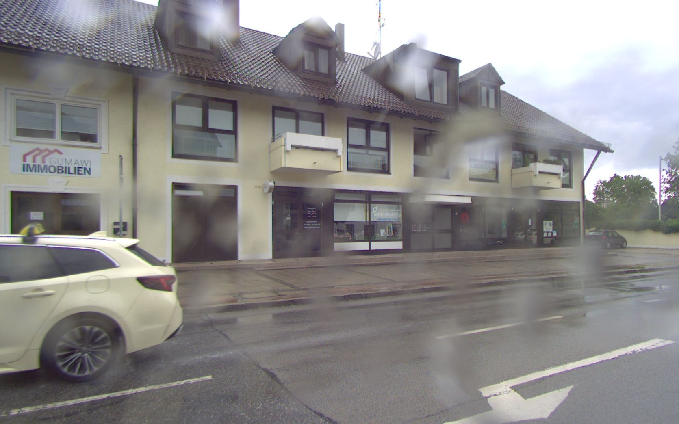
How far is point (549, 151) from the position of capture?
23749 mm

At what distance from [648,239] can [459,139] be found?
22.9 meters

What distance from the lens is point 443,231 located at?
19584mm

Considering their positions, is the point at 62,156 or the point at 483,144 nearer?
the point at 62,156

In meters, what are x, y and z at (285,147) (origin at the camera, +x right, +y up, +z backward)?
(-1.85, 2.14, -13.88)

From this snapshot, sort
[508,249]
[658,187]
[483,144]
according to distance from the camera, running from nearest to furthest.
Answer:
1. [508,249]
2. [483,144]
3. [658,187]

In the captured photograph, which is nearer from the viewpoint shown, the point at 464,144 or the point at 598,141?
the point at 464,144

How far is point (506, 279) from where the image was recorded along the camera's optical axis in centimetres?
1186

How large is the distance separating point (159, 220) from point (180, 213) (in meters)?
0.70

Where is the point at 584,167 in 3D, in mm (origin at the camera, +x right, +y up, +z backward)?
(14884, 2576, -24474)

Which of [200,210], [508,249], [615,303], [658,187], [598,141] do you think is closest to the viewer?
[615,303]

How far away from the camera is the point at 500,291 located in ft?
30.4

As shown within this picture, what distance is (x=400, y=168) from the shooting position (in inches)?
707

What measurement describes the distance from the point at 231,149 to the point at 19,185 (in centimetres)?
619

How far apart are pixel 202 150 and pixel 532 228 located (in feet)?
60.1

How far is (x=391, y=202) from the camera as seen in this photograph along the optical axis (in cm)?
1806

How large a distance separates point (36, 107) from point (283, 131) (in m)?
7.39

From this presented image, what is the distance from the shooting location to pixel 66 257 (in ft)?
13.0

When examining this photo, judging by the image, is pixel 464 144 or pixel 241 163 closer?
pixel 241 163

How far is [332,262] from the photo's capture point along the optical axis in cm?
1431

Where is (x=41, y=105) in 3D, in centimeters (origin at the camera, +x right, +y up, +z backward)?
(-898, 308, -1209)

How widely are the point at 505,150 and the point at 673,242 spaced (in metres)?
19.6

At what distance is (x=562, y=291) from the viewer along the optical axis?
956 centimetres
